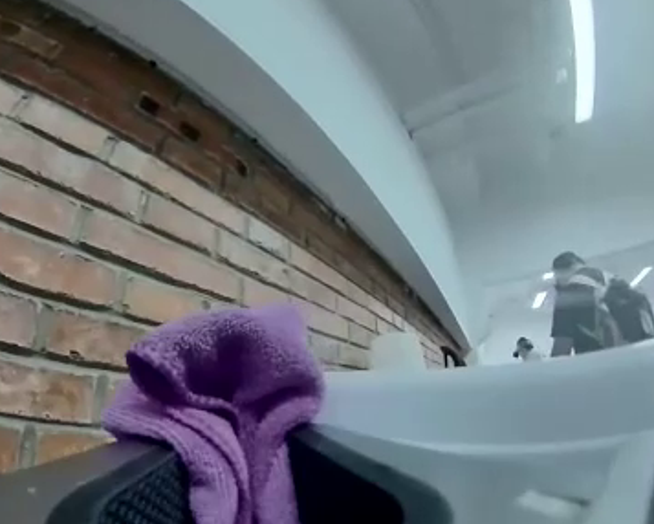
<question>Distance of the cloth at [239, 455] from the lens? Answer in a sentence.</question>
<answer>Seen from the camera, the cloth at [239, 455] lies at a depth of 6 cm.</answer>
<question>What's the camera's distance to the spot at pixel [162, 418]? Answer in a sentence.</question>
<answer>The spot at pixel [162, 418] is at a depth of 5 cm.</answer>
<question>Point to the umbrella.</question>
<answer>I'd need a view that shows the umbrella, and this one doesn't.</answer>
